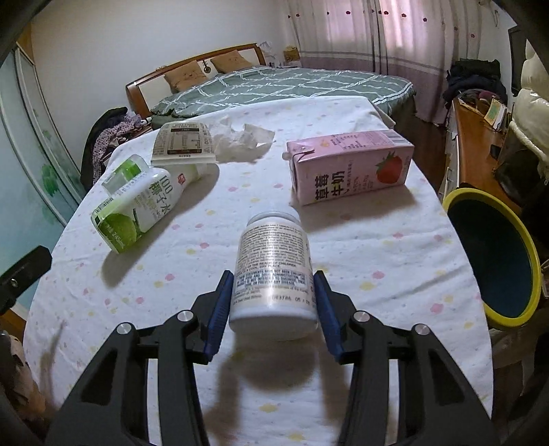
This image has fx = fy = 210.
[request] how far apart the surface at (103,286) and the surface at (363,268)
Use cm. Answer in a sentence.
[reply] That's roughly 25.3 centimeters.
[request] From where this photo was taken, how far away is the surface at (188,185)? Use cm. Answer in a sentence.
[reply] The depth is 25.6 centimeters.
[request] Camera-wise, the surface at (172,107) or the surface at (103,286), which is closer? Answer in a sentence.
[reply] That would be the surface at (103,286).
